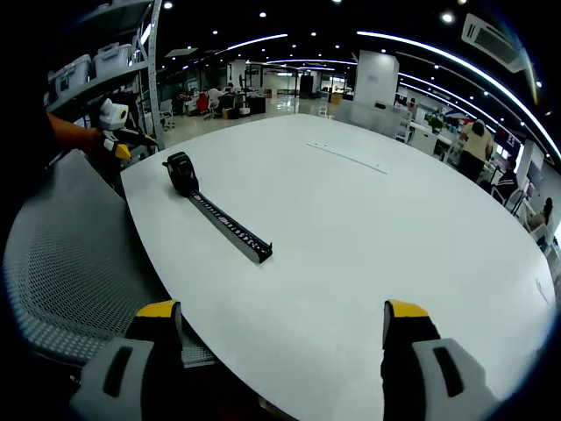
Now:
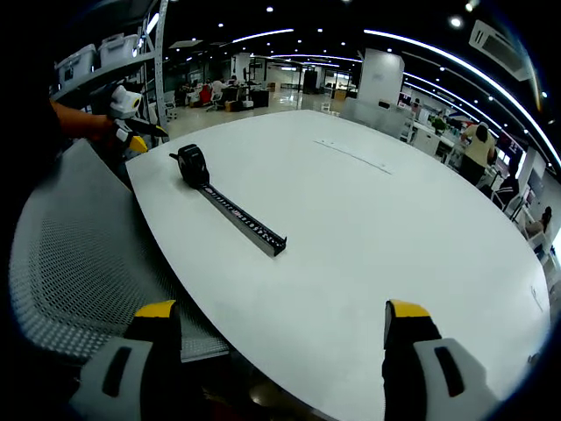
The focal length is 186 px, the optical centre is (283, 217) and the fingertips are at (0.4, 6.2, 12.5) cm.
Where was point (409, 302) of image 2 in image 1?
[408, 302]
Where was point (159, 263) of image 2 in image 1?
[149, 274]
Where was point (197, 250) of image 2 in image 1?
[184, 259]
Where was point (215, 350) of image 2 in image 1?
[201, 359]
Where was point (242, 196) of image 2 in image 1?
[231, 201]
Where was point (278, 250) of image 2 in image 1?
[263, 257]
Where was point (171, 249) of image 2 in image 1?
[160, 259]
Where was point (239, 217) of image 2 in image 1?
[226, 224]
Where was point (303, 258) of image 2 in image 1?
[292, 264]
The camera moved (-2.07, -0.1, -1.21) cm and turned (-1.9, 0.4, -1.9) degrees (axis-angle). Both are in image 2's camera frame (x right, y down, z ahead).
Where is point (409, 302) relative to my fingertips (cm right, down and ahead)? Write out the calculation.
In image 1: (408, 302)
Lens distortion: too large to triangulate
Depth ≈ 21.0 cm
Right of the camera ≈ 18.9 cm
Down from the camera ≈ 12.7 cm
From the fingertips = (right, down, depth) − fingertips = (18.9, 12.7, 21.0) − (0.4, 6.2, 12.5) = (18.5, 6.5, 8.5) cm
Would the fingertips close on that exact spot? no
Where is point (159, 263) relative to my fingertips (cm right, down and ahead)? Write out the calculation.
In image 1: (149, 274)
Lens distortion: too large to triangulate
Depth ≈ 23.9 cm
Right of the camera ≈ -19.7 cm
Down from the camera ≈ 7.3 cm
From the fingertips = (right, down, depth) − fingertips = (-19.7, 7.3, 23.9) − (0.4, 6.2, 12.5) = (-20.1, 1.1, 11.4) cm
Would the fingertips close on that exact spot? no
